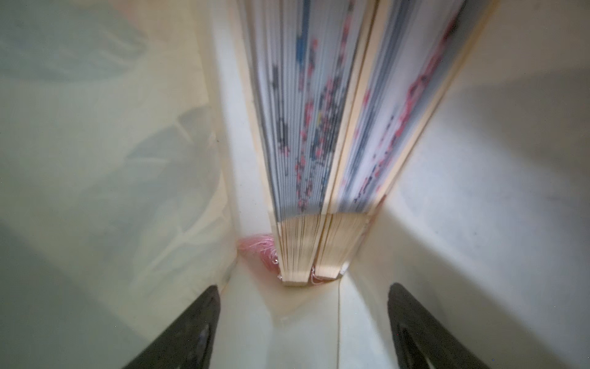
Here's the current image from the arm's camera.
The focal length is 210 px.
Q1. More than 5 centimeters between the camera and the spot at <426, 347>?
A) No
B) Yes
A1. B

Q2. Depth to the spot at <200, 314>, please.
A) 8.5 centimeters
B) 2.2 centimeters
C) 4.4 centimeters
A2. A

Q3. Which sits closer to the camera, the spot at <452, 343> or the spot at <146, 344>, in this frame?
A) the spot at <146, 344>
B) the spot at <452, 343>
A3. B

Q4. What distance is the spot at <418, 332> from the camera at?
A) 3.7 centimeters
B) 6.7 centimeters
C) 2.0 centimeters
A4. B

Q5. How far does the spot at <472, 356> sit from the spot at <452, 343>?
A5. 0.5 centimeters

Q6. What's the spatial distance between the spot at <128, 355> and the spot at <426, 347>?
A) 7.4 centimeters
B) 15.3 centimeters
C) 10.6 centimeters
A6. B

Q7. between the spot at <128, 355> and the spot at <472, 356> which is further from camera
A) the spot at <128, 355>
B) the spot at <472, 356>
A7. A

